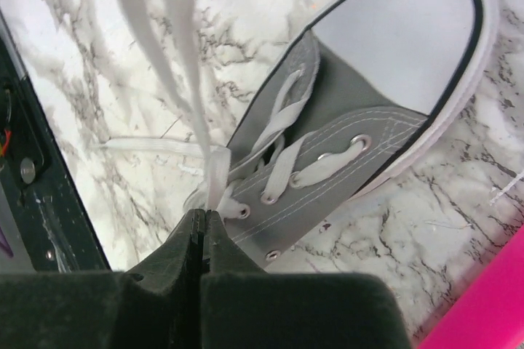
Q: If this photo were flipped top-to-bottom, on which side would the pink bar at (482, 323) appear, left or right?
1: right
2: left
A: 1
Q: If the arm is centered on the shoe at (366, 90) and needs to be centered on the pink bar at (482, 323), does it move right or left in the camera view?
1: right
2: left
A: 1
